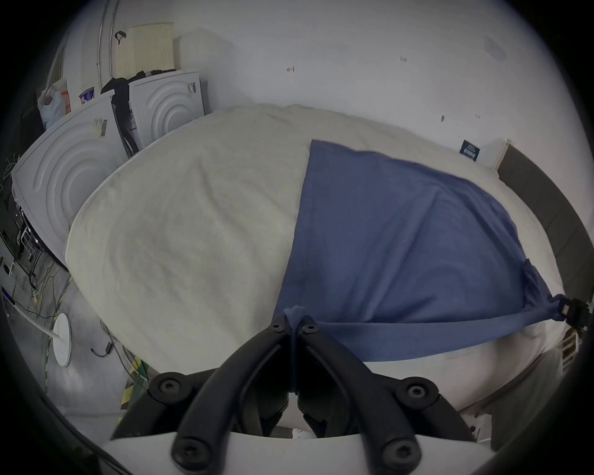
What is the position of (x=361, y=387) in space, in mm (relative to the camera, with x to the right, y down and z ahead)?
(21, 50, 42)

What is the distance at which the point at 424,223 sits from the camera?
24.0cm

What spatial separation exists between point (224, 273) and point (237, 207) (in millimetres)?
104

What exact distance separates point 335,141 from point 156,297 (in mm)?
515

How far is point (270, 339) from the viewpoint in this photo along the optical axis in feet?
0.254

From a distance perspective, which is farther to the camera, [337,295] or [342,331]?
[337,295]

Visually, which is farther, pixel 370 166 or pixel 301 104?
pixel 301 104

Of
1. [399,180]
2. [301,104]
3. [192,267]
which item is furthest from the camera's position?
[301,104]

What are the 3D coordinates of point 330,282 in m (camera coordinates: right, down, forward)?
(0.035, 0.045, 0.176)

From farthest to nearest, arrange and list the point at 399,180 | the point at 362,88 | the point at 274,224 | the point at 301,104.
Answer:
the point at 301,104
the point at 362,88
the point at 399,180
the point at 274,224

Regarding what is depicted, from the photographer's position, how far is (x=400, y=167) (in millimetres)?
339

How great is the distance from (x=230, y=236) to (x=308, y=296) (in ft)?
0.384

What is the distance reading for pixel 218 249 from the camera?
0.195 metres

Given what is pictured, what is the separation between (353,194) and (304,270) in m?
0.161

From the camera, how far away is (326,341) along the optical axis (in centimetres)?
7.4

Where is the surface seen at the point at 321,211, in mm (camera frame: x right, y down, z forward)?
(33, -37, 240)

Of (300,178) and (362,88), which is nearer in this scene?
(300,178)

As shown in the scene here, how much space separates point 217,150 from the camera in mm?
375

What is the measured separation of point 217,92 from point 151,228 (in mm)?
1290

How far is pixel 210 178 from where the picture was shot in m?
0.290

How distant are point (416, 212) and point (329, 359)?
285 millimetres

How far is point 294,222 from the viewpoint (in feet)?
0.741

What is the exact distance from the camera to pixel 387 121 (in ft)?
2.735
